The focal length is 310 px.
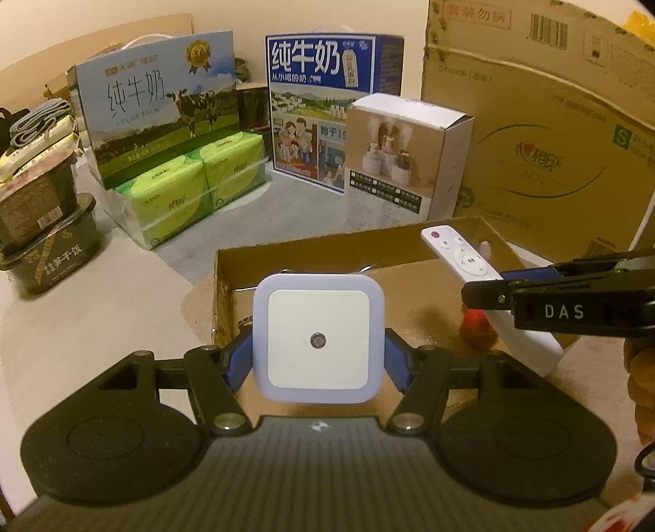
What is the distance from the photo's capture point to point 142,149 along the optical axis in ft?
1.262

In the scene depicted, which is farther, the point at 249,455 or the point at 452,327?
the point at 452,327

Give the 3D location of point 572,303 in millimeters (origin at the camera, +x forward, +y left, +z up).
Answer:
(101, -114, -20)

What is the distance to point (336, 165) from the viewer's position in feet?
1.650

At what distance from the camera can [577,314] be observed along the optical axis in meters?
0.099

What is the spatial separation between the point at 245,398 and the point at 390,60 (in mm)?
469

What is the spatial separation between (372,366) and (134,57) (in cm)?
46.7

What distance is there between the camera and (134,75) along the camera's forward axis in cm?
31.5

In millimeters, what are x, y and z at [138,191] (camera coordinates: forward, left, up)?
(357, 247, 92)

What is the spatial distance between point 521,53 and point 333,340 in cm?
42.2

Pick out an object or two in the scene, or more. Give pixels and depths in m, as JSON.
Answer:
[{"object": "big cardboard box", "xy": [552, 143], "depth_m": 0.304}, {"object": "shallow cardboard tray", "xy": [286, 256], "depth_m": 0.333}, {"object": "square white night light", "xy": [318, 339], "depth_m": 0.135}, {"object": "white product box", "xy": [401, 159], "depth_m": 0.338}]

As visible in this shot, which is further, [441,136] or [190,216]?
[190,216]

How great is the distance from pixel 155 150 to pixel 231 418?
46.3 centimetres

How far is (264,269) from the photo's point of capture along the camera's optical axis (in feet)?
1.111

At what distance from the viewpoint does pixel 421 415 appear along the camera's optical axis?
0.201 ft

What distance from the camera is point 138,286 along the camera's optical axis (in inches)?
13.94

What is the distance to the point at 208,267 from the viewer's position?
38.3 centimetres

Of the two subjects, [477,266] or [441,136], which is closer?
[477,266]
